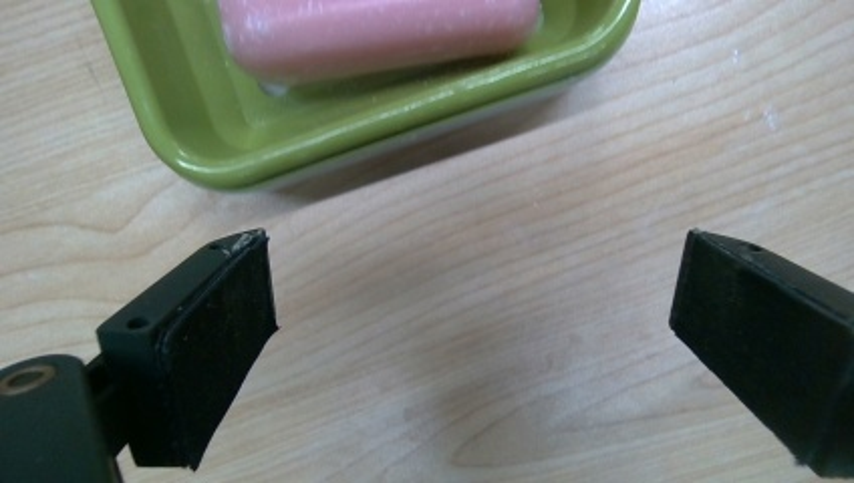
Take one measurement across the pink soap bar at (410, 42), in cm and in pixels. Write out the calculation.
True size ≈ 7.0 cm
Edges: (226, 42), (522, 42)
Size in the image = 522 - 226 = 296 px
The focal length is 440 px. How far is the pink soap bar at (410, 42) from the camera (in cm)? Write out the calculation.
Depth = focal length · true size / size in the image = 440 · 7.0 / 296 = 10.4 cm
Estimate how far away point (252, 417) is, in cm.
15.6
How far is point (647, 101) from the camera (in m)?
0.139
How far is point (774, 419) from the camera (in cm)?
6.5
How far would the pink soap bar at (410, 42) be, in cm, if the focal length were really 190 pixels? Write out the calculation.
Depth = focal length · true size / size in the image = 190 · 7.0 / 296 = 4.5 cm
